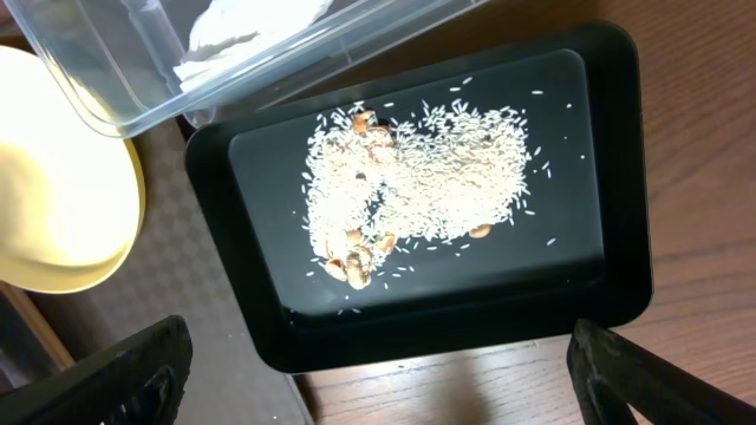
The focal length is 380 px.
Fingers closer to the black tray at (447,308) or the yellow plate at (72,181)? -> The black tray
